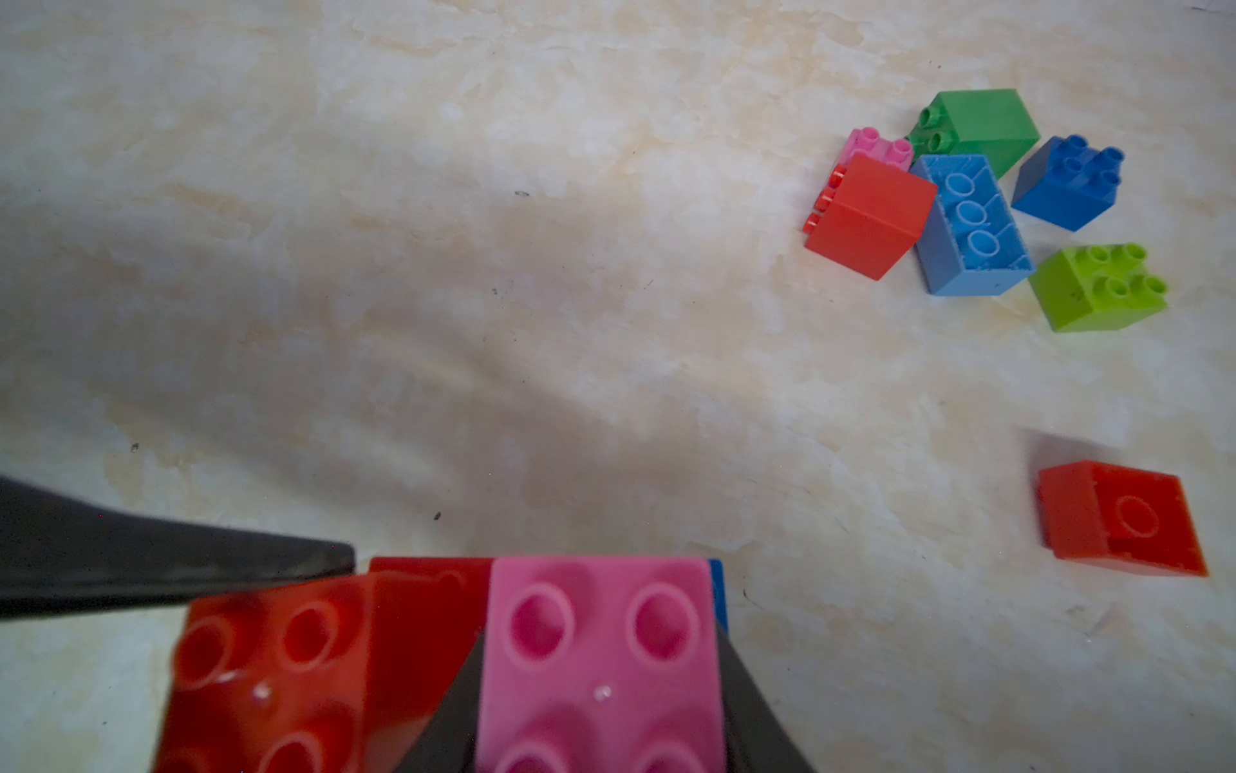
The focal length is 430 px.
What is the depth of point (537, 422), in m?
0.19
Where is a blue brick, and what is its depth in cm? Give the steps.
Position in the image: (972, 248)
Edge pixels: (941, 155), (986, 295)
Size in the image = √((986 - 941)² + (295 - 155)²) = 147 px
Real size ≈ 6.9 cm
Depth = focal length × real size / size in the image = 430 × 6.9 / 147 = 20.2 cm
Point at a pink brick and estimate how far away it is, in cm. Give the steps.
Position in the image: (599, 680)
Edge pixels: (483, 665), (717, 665)
Size in the image = 717 - 483 = 234 px
Real size ≈ 3.2 cm
Depth = focal length × real size / size in the image = 430 × 3.2 / 234 = 5.9 cm
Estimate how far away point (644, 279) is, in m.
0.22
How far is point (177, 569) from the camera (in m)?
0.07
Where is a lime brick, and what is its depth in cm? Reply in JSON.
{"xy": [1096, 291], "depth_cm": 18.7}
